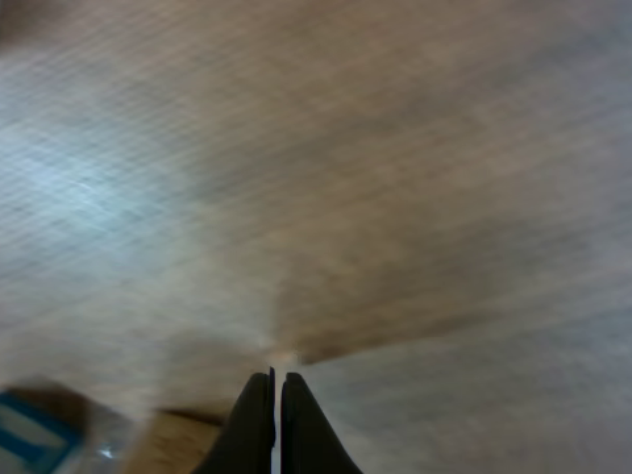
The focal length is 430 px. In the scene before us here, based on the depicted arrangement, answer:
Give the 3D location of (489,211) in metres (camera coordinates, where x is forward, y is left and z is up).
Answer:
(0.093, -0.036, 0.005)

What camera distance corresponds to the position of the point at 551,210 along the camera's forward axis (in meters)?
0.092

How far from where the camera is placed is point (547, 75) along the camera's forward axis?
86 millimetres

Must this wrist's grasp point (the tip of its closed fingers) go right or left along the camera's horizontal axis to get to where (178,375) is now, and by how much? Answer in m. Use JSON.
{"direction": "left", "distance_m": 0.027}

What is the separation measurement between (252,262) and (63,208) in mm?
48

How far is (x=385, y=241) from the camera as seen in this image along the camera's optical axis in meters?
0.096

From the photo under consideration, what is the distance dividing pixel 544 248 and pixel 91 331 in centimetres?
11.0

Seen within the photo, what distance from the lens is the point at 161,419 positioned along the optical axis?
0.110 meters

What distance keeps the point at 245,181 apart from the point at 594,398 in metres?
0.094

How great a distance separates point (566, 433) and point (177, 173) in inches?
4.32

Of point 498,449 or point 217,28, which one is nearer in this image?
point 217,28

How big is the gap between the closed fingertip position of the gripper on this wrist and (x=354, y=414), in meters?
0.025

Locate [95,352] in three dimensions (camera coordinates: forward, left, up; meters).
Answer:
(0.108, 0.059, -0.031)

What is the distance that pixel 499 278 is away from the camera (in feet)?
0.318

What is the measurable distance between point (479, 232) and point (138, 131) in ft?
0.255

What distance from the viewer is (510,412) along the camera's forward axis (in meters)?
0.106

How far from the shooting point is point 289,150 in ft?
0.301

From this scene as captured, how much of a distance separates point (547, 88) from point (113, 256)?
3.97 inches

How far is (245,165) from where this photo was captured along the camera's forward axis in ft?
0.305

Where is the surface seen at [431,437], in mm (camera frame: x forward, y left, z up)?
(109, -28, -50)

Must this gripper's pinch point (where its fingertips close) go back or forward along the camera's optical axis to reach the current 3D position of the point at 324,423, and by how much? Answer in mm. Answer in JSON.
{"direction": "back", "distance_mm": 25}

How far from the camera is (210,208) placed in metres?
0.096

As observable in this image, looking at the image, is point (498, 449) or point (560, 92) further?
point (498, 449)

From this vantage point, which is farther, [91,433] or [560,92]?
[91,433]

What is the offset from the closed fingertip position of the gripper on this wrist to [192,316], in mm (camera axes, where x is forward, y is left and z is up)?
(9, 21, 15)
